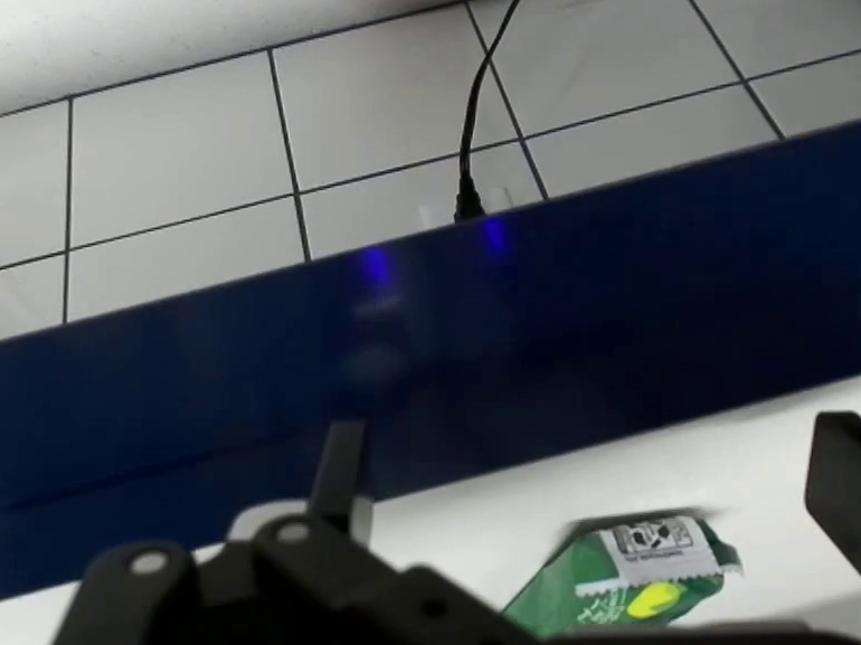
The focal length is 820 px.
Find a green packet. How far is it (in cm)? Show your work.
Location: (639, 567)
Edge pixels: (529, 583), (740, 560)
Size in pixels = sqrt((740 - 529)^2 + (583 - 560)^2) = 212 px
Actual size: about 5.9 cm
Depth = focal length * actual size / size in pixels = 820 * 5.9 / 212 = 22.8 cm
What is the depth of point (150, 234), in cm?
70.3
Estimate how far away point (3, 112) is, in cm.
80.6
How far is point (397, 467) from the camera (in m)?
0.19
